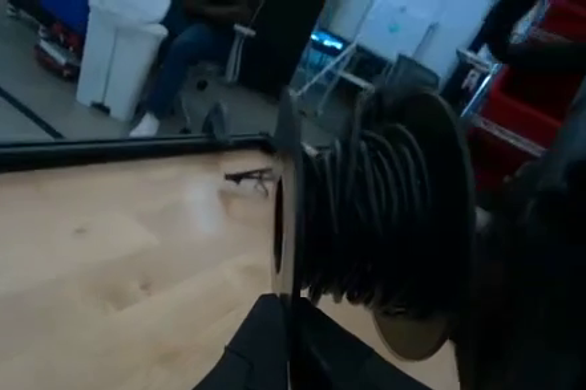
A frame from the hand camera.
Input: How would you describe where the spool near [375, 219] is, relative to the fingers, on all three gripper axes? (Unit: m) Round it. Answer in a sentence.
Output: Relative to the jaws and in their own frame, the spool near [375, 219] is 0.02 m to the right, 0.02 m up and 0.01 m forward.
